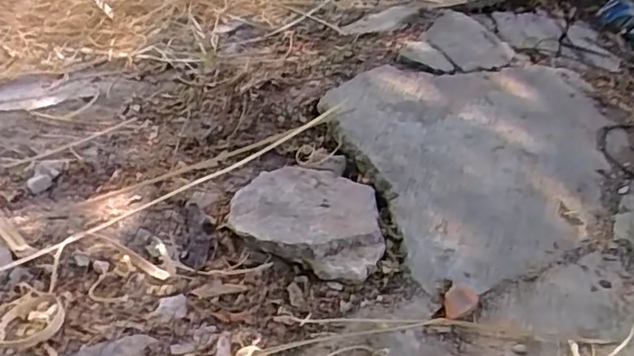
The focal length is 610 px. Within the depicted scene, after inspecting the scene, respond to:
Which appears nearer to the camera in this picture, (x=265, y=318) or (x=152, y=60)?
(x=265, y=318)

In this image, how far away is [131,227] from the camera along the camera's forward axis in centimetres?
83.7

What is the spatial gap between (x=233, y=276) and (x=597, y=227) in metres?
0.523

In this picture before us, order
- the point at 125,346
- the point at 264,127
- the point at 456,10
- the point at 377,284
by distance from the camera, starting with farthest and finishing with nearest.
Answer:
the point at 456,10 > the point at 264,127 > the point at 377,284 > the point at 125,346

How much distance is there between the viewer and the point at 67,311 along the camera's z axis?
0.720 meters

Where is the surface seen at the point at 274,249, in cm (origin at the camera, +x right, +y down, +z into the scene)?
(-5.4, 9.0, 76.4)

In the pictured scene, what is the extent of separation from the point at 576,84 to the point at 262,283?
79.0cm

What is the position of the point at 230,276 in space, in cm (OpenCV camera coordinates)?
(-10.7, 12.1, 75.2)

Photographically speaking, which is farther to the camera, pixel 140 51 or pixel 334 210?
pixel 140 51

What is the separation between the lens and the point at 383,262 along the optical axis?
2.502ft

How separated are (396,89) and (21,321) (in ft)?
2.219

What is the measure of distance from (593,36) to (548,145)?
0.483 m

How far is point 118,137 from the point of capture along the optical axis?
1.075 meters

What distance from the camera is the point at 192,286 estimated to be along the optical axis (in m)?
0.739

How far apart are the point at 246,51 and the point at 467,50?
44.8 centimetres

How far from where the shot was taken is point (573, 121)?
1058mm

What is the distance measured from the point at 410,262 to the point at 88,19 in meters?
1.179

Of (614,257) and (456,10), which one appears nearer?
(614,257)

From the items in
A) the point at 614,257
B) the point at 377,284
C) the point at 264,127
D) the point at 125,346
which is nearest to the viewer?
the point at 125,346

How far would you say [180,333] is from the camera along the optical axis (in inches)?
26.76

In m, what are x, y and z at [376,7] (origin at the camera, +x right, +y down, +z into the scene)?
(0.137, -0.395, 1.413)

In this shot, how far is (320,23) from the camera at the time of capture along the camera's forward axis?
1.388 metres

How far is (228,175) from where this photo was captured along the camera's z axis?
91.6 cm
